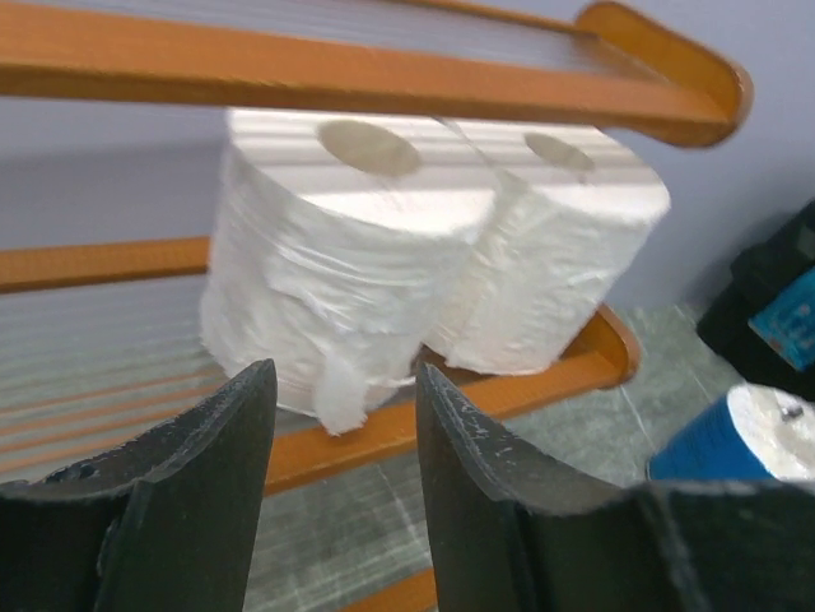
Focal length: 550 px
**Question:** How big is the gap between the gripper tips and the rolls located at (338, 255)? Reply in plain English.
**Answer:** About 0.046 m from the rolls located at (338, 255).

